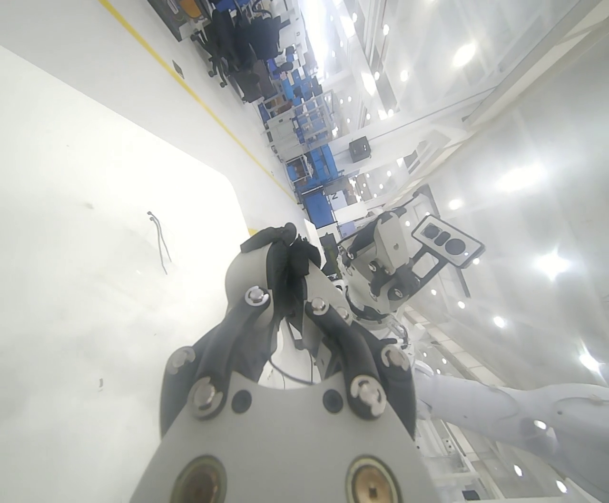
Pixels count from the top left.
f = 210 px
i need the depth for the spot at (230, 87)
3.44 m.

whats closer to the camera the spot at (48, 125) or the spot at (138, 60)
The spot at (48, 125).

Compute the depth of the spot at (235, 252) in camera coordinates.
0.59 m.

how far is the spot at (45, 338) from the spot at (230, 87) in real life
4.30 m.

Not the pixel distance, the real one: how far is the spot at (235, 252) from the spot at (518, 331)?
6.58 m.

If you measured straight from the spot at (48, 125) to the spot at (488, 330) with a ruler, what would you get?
7.48 m.

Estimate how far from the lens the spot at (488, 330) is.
5.25 m.

